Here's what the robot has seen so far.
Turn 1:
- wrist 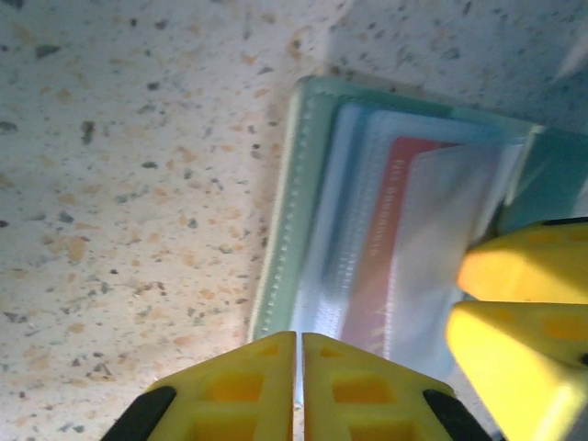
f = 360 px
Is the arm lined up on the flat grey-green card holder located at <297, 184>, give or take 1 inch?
nope
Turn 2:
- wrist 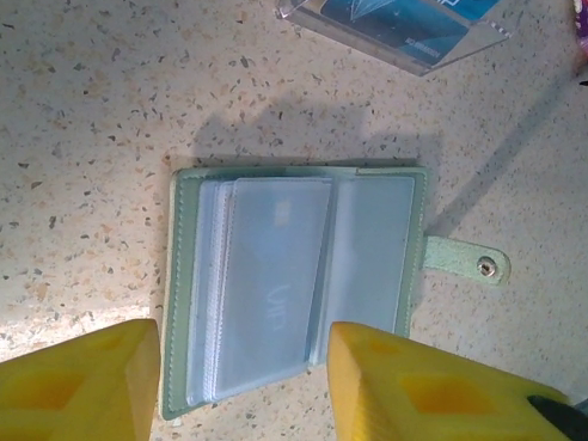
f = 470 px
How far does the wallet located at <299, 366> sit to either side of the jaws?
right by 1.1 inches
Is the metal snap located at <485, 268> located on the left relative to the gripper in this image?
nope
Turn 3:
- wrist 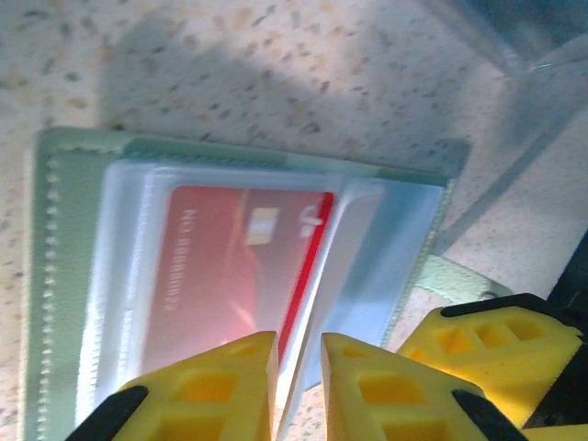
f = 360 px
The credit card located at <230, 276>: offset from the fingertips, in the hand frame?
left by 0.8 inches, up by 0.4 inches and forward by 0.7 inches
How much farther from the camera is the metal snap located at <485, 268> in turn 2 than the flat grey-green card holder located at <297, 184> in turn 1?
6.4 inches
